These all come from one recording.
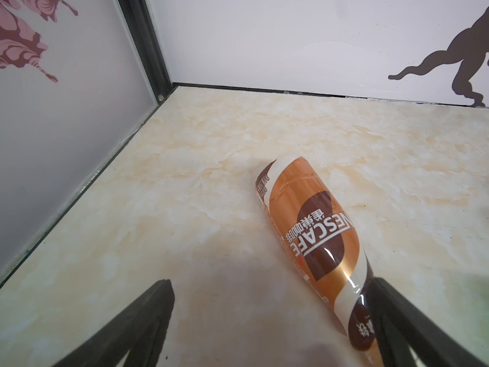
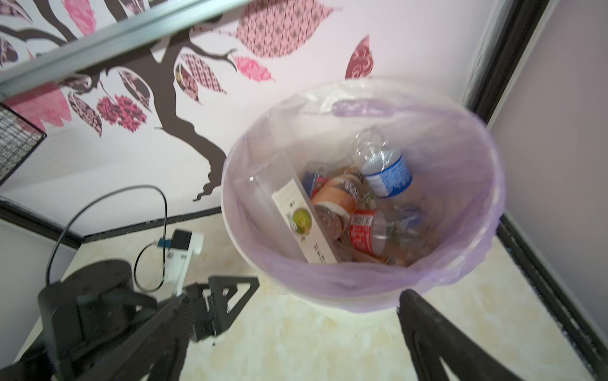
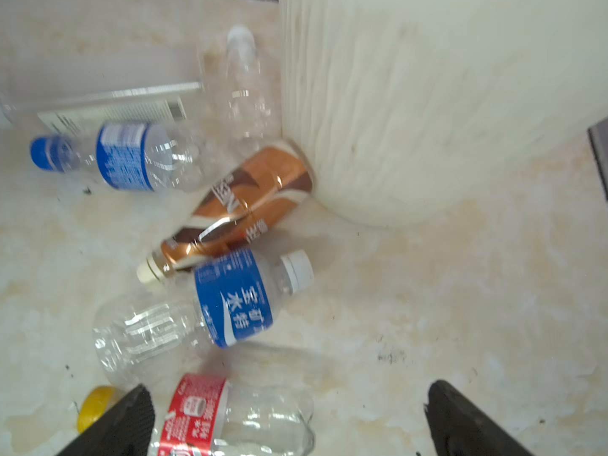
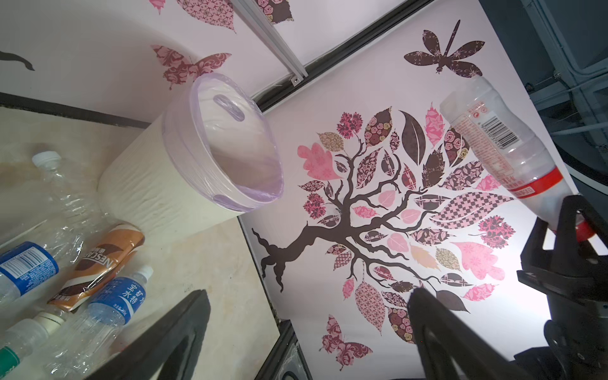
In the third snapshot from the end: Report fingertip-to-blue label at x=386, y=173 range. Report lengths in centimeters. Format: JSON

{"estimate_cm": 24.2}

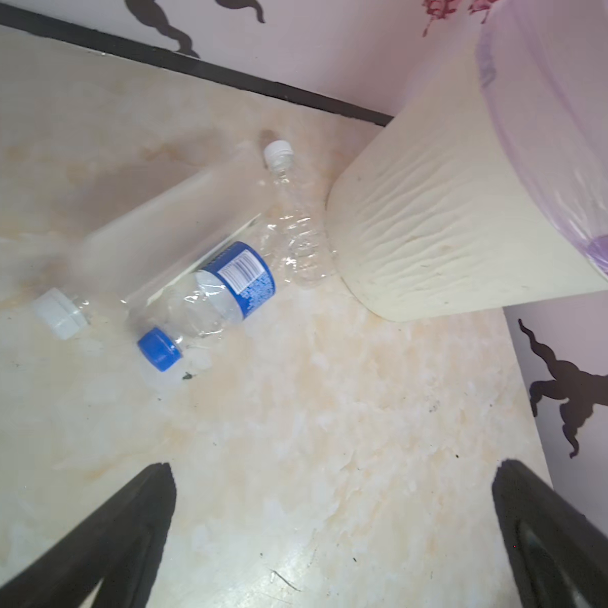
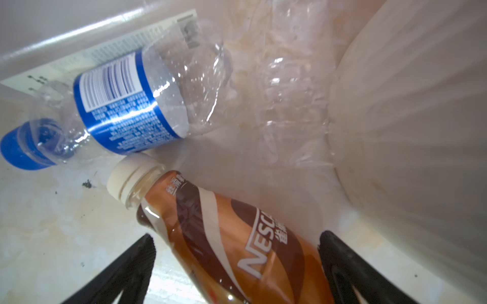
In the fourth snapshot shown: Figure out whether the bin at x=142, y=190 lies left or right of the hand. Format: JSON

{"estimate": "left"}

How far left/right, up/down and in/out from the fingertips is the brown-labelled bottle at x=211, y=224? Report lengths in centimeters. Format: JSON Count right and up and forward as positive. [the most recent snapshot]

{"right_cm": -1.2, "up_cm": 1.5, "forward_cm": -0.1}

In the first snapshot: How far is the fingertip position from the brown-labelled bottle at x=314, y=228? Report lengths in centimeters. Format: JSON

{"estimate_cm": 6.3}

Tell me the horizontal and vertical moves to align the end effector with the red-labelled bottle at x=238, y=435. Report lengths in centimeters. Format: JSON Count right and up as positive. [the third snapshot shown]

{"right_cm": -3.1, "up_cm": -10.4}

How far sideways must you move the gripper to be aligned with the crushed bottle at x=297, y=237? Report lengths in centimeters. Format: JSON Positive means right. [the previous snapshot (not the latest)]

{"right_cm": -3.5}

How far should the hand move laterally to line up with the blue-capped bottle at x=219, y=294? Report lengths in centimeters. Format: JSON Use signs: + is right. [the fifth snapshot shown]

{"right_cm": -8.9}

